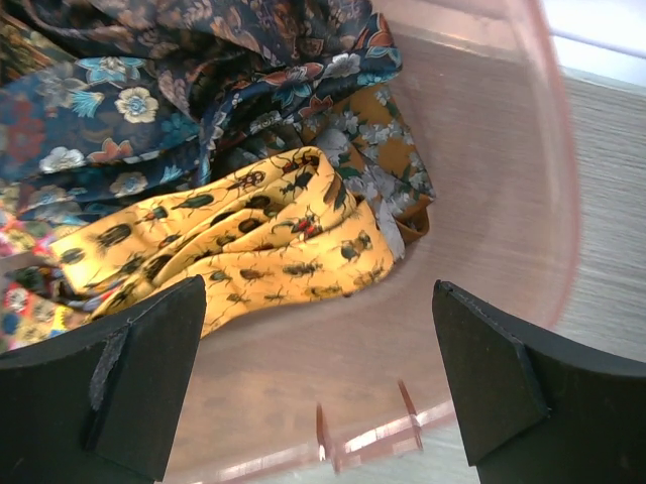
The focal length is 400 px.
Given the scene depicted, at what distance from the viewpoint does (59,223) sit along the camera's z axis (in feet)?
0.922

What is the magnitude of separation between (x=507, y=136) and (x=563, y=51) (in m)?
0.079

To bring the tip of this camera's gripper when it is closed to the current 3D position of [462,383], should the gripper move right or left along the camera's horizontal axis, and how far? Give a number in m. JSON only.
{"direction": "right", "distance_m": 0.044}

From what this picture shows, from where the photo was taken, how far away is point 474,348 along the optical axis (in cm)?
10.8

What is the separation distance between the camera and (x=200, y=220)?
270mm

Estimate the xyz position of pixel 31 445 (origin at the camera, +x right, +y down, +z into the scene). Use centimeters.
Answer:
(-4.8, 3.3, 6.4)

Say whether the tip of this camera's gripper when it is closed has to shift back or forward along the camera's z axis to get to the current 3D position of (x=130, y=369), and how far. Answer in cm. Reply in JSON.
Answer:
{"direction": "back", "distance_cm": 5.8}

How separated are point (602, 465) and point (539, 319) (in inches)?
11.90

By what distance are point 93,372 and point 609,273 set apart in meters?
0.379

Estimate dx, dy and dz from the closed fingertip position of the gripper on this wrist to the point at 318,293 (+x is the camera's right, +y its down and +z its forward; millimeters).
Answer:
(-1, 15, 101)

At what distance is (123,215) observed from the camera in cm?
25.9

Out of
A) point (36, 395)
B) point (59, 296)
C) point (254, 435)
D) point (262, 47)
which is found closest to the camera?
point (36, 395)

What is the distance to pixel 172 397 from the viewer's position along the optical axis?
0.117 m

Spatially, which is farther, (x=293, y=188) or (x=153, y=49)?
(x=153, y=49)

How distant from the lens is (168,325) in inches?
4.46

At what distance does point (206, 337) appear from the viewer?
1.088 feet

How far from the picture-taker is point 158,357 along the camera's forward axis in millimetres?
107

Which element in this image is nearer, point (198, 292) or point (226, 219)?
point (198, 292)

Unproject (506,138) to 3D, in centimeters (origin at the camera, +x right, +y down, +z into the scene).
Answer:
(14.6, -8.3, 31.6)

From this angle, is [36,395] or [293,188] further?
[293,188]

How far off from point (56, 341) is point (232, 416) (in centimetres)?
28.4

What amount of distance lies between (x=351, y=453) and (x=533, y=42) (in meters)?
0.324

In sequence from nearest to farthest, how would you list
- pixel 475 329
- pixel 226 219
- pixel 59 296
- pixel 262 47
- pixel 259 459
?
pixel 475 329 → pixel 259 459 → pixel 262 47 → pixel 226 219 → pixel 59 296

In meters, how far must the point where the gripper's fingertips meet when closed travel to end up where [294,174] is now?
0.095

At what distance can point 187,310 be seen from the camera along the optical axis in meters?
0.129

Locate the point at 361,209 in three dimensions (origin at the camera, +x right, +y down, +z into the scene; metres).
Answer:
(0.021, -0.019, 0.227)

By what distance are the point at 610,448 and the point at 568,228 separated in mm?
310
